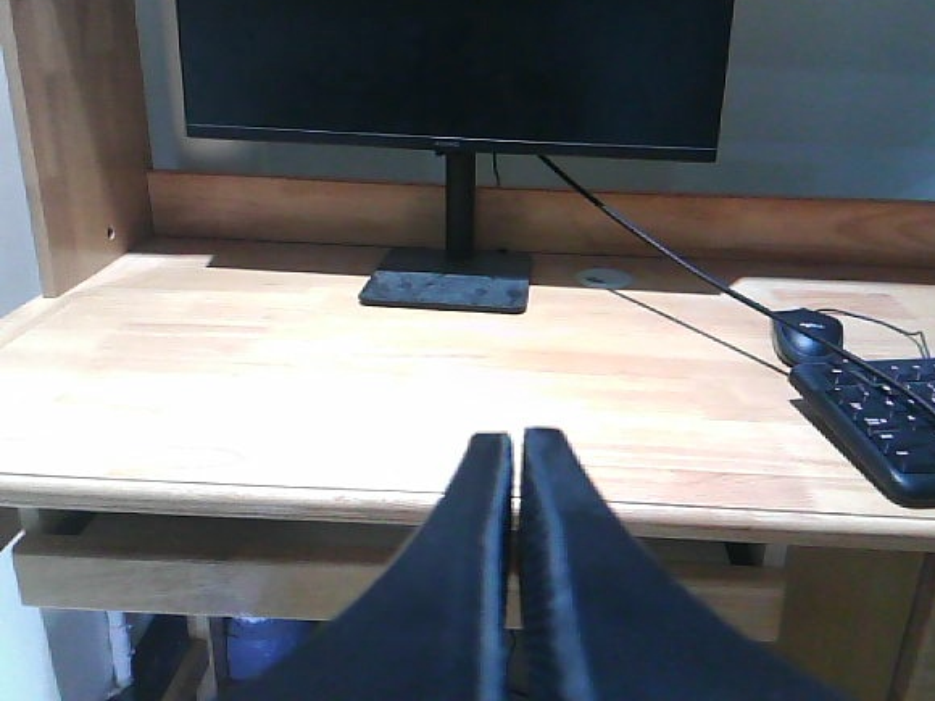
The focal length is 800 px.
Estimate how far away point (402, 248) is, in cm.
98.1
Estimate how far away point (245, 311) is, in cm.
78.6
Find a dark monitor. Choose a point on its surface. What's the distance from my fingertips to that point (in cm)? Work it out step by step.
Where the fingertips would meet: pixel (516, 486), depth ~ 12.0 cm
Dark monitor: pixel (458, 33), depth ~ 80.6 cm
Ahead = object depth - fingertip depth = 80.6 - 12.0 = 68.6 cm
Right of the fingertips ~ -5.8 cm
Down from the fingertips ~ -28.7 cm
Straight-line distance = sqrt(ahead**2 + right**2 + down**2) = sqrt(68.6**2 + (-5.8)**2 + (-28.7)**2) = 74.6 cm
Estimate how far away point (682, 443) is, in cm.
60.6
